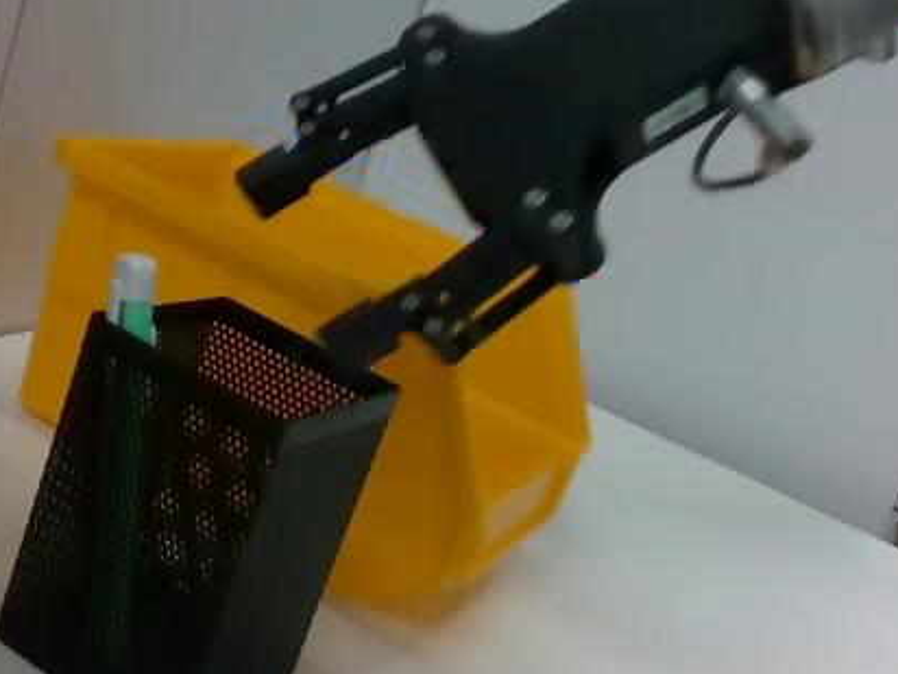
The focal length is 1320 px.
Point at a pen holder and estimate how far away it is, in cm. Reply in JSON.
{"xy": [210, 454], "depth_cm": 36.2}
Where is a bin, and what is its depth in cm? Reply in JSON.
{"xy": [434, 511], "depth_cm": 47.3}
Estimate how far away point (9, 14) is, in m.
0.56
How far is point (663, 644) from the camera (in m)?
0.56
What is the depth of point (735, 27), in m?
0.32
